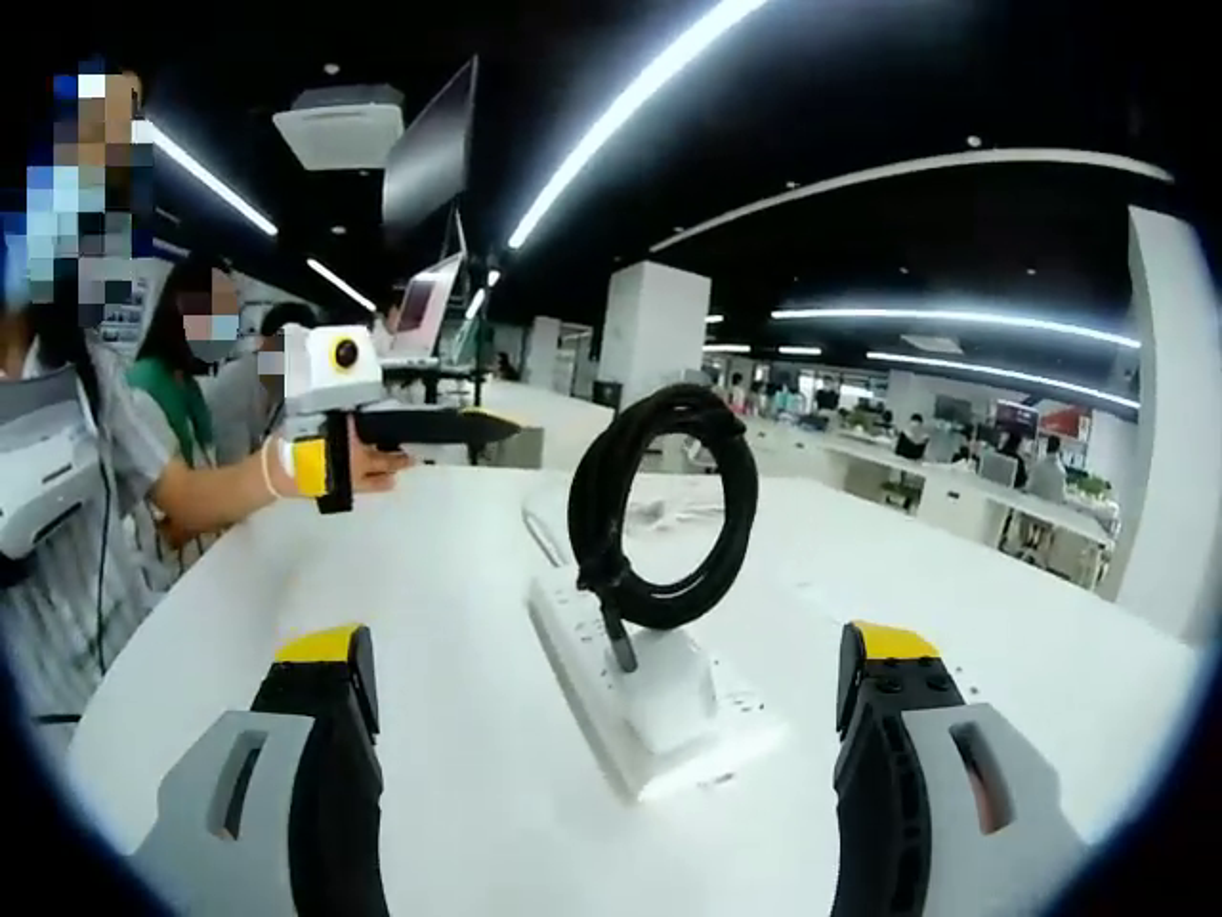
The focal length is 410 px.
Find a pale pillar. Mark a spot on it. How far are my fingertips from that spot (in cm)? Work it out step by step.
Where the fingertips would meet: pixel (640, 623), depth: about 12.8 cm
Pale pillar: pixel (655, 300), depth: about 462.2 cm
Ahead = object depth - fingertip depth = 462.2 - 12.8 = 449.4 cm
Right of the fingertips: about 58.2 cm
Down from the fingertips: about -196.3 cm
Distance = sqrt(ahead^2 + right^2 + down^2) = sqrt(449.4^2 + 58.2^2 + (-196.3)^2) = 493.8 cm
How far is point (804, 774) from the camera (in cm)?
14.9
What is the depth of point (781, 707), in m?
0.21
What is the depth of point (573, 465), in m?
2.32
